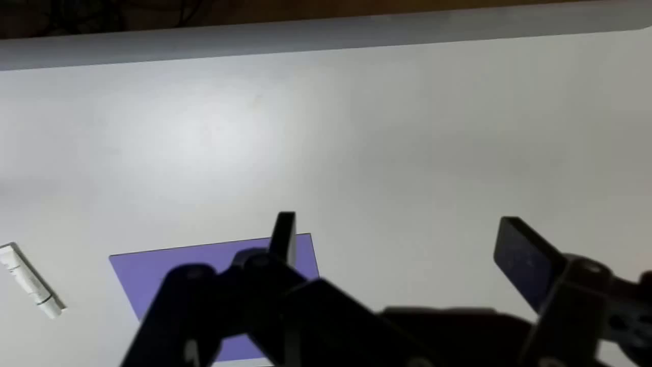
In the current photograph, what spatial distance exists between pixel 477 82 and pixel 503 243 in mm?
386

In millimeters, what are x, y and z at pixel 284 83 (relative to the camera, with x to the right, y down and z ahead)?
(-56, -132, 483)

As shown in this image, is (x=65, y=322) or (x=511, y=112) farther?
(x=65, y=322)

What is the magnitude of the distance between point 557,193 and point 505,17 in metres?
0.270

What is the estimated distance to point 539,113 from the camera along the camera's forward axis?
1.662ft

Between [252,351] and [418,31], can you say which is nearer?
[418,31]

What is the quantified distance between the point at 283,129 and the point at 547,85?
13.86 inches

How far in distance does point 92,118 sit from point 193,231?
20.9 cm

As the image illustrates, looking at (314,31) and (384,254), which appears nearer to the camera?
(314,31)

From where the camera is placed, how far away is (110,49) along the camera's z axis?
18.95 inches

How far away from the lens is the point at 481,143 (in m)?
0.524

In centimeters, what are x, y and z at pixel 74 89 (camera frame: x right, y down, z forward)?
(-32.8, -12.4, 48.3)

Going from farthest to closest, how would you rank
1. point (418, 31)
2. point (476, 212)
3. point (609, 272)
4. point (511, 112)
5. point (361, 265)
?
1. point (361, 265)
2. point (476, 212)
3. point (511, 112)
4. point (418, 31)
5. point (609, 272)

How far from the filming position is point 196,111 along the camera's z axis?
0.497 metres

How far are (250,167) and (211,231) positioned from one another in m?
0.129

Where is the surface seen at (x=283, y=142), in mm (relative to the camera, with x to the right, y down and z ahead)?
(-61, -60, 518)

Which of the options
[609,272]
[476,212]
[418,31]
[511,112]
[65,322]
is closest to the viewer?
[609,272]

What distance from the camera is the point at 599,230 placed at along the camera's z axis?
0.593 m

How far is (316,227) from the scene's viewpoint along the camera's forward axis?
0.579 meters

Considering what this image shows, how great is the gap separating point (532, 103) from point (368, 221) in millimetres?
279

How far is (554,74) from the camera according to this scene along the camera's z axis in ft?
1.587

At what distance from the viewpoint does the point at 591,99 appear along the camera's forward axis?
49.9 centimetres

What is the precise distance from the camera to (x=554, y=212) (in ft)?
1.893
